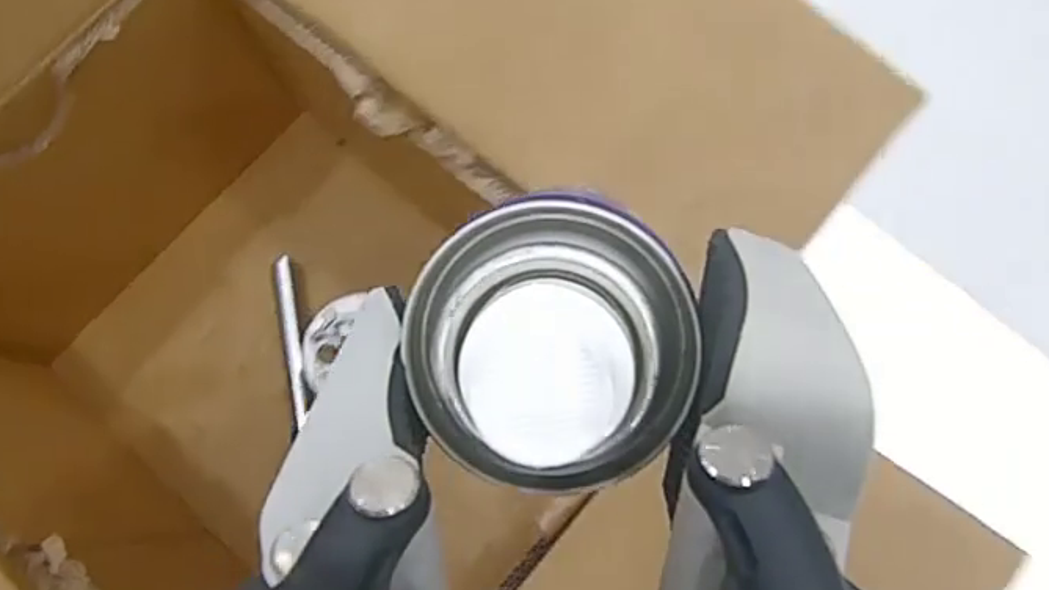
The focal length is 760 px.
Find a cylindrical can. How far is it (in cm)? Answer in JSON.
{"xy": [552, 344], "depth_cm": 10.0}
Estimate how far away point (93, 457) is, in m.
0.391
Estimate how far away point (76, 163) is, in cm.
37.3
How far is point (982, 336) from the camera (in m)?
0.453
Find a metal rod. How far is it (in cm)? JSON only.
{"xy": [281, 269], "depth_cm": 44.7}
